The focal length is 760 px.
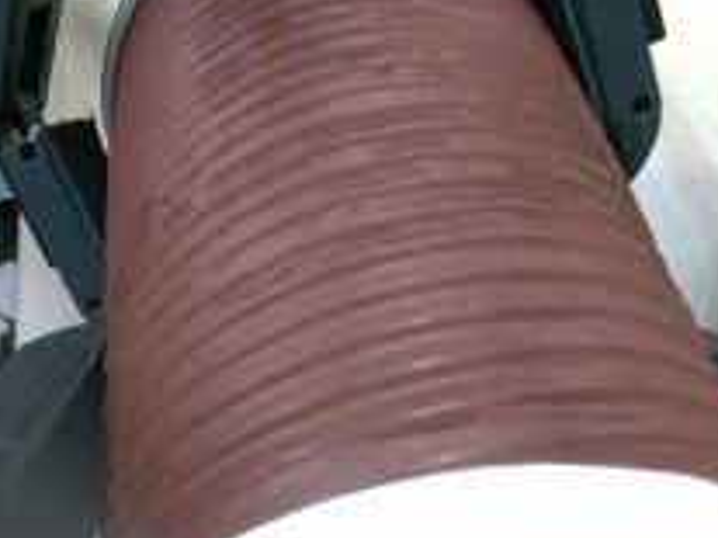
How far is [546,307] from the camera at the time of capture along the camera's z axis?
64 mm

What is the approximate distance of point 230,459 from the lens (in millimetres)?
59

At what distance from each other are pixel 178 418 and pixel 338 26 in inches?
1.84

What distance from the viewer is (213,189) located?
0.077 meters

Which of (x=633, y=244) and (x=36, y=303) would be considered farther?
(x=36, y=303)

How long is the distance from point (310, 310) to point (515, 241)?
0.019 m

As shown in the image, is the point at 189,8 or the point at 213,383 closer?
the point at 213,383

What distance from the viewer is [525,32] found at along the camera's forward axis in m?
0.105

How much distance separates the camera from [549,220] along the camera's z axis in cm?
7.1

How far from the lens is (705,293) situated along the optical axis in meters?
0.196

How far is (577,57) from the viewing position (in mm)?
116

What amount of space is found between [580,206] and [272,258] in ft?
0.099

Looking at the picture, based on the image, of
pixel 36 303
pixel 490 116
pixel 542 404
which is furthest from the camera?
pixel 36 303

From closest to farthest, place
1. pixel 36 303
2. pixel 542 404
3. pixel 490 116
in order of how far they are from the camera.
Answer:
1. pixel 542 404
2. pixel 490 116
3. pixel 36 303

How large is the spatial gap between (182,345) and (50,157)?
0.060 meters

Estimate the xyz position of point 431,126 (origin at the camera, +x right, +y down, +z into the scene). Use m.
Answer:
(0.007, -0.014, 0.077)

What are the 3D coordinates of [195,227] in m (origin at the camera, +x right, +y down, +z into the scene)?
(-0.016, -0.004, 0.076)

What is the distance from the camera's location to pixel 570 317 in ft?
0.211

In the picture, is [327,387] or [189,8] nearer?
[327,387]

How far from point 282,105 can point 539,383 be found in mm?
39

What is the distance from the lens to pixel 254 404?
61 mm

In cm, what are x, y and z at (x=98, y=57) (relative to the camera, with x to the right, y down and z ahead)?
(-9.2, -7.4, 26.6)

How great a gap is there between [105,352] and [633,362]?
55 millimetres
